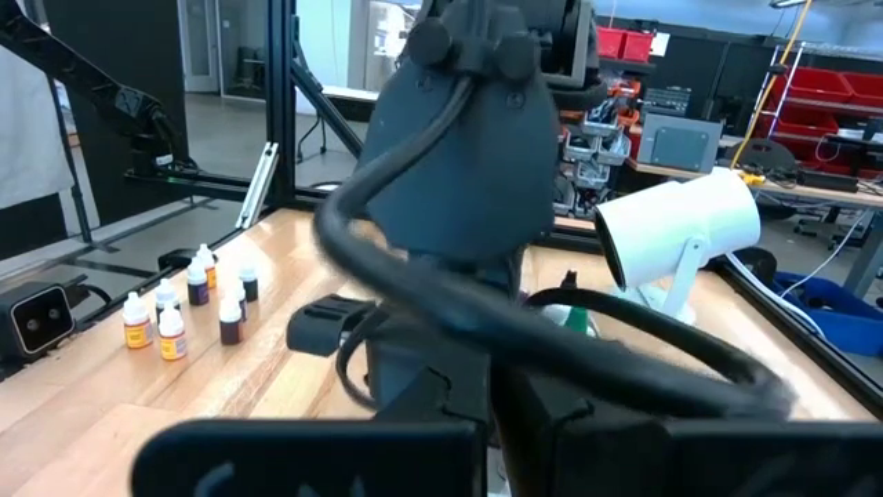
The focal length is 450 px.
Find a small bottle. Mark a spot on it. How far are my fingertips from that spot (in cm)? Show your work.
Where the fingertips would meet: pixel (487, 326), depth ≈ 10.9 cm
Small bottle: pixel (173, 343), depth ≈ 36.6 cm
Forward = object depth - fingertip depth = 36.6 - 10.9 = 25.7 cm
Right of the fingertips ≈ -23.3 cm
Down from the fingertips ≈ 5.8 cm
Straight-line distance = sqrt(forward^2 + right^2 + down^2) = sqrt(25.7^2 + (-23.3)^2 + 5.8^2) = 35.2 cm
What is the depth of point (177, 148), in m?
0.78
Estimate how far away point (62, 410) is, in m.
0.31
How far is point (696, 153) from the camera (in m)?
2.07
